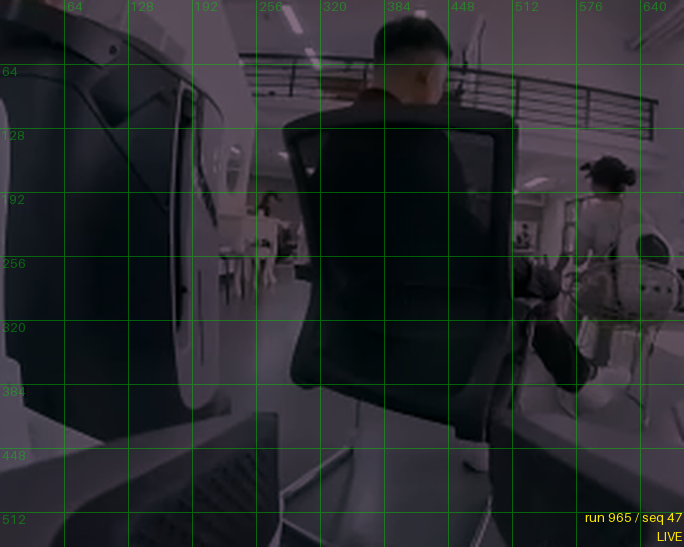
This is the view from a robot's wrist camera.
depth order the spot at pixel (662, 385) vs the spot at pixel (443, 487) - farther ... the spot at pixel (662, 385)
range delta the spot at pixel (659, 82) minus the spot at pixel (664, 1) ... 81 cm
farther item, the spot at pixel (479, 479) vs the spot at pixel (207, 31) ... the spot at pixel (207, 31)
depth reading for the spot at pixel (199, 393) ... 97 cm
